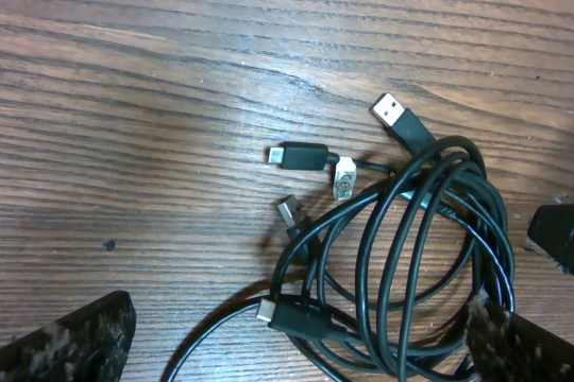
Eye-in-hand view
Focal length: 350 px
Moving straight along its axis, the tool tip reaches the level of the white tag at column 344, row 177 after 8 centimeters.
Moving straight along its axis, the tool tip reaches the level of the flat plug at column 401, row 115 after 10 centimeters.
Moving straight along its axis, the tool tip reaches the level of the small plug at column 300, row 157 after 8 centimeters.
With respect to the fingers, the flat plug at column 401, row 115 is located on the right.
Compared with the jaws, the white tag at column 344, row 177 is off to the right.
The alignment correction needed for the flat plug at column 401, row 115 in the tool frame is 5 centimeters right and 3 centimeters up.
